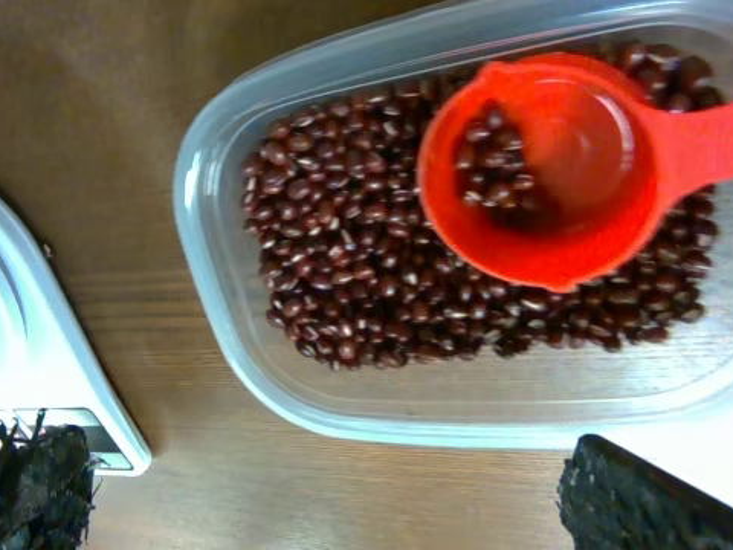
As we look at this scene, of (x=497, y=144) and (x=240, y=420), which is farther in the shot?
(x=240, y=420)

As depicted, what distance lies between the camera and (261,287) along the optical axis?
16.8 cm

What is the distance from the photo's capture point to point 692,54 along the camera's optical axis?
0.12 meters

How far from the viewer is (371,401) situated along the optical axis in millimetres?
167

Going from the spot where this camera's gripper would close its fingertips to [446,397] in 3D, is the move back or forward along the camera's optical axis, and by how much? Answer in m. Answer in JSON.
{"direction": "forward", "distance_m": 0.070}

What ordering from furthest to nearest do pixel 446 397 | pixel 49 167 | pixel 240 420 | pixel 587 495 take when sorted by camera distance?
pixel 240 420 > pixel 49 167 > pixel 446 397 > pixel 587 495

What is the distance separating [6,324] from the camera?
24.2 cm

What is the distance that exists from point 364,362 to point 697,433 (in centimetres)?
9.7

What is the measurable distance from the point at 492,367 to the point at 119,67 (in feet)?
0.65

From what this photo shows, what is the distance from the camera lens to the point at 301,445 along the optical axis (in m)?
0.28

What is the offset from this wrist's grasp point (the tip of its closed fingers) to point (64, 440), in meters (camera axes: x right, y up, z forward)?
(-0.046, 0.006, -0.012)

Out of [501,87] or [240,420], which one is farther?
[240,420]

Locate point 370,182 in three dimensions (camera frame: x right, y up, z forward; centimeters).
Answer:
(0.1, 2.9, 15.8)

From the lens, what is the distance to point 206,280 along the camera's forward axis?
151 millimetres

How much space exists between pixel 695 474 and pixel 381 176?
19.6 centimetres

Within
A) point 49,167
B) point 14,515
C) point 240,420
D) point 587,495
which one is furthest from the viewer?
point 240,420

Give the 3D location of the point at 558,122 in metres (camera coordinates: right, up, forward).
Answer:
(0.052, 0.041, 0.138)

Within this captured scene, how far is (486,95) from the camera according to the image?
137mm

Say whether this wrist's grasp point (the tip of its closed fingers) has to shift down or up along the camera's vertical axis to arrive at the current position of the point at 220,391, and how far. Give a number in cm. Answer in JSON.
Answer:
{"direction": "down", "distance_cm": 3.1}

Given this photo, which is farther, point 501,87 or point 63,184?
point 63,184

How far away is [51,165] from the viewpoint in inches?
9.38

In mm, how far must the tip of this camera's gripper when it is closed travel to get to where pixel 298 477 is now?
214

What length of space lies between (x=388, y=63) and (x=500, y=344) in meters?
0.10

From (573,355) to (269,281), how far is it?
0.10m

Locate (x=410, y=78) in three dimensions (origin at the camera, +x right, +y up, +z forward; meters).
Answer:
(0.012, 0.057, 0.144)

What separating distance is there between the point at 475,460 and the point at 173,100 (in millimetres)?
222

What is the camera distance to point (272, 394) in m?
0.17
